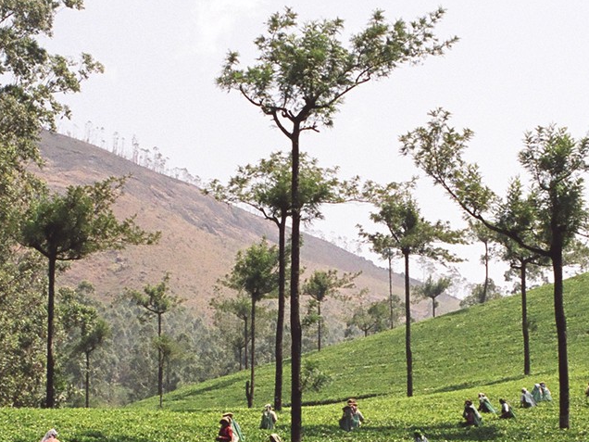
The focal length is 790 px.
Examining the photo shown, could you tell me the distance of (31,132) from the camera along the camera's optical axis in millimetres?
58453

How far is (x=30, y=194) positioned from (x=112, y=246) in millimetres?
11409

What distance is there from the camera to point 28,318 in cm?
6087

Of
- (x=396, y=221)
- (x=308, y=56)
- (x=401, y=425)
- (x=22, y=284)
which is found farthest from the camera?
(x=22, y=284)

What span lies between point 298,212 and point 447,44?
28.9 ft

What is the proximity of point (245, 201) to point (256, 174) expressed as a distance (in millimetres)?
2758

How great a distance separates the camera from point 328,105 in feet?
93.0

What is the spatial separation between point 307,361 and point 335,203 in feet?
128

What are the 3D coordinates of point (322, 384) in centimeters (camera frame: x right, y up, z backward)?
(257, -1457, -6964)

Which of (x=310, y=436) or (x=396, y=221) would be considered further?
(x=396, y=221)

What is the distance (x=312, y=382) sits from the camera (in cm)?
6647

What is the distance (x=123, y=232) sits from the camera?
4584 cm

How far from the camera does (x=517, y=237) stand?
33.6 meters

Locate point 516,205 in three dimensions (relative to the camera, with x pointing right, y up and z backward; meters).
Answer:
(9.54, 0.65, -33.65)

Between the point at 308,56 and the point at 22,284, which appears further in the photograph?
the point at 22,284

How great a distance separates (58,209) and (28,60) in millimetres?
20905

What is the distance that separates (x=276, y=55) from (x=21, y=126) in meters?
35.0

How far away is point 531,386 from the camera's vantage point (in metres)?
47.0

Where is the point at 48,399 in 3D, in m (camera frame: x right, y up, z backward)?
(-12.38, -9.13, -40.58)

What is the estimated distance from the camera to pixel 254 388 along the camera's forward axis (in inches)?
2791

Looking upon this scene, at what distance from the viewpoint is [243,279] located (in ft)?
184

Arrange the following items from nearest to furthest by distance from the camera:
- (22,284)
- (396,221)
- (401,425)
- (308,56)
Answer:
(308,56) → (401,425) → (396,221) → (22,284)
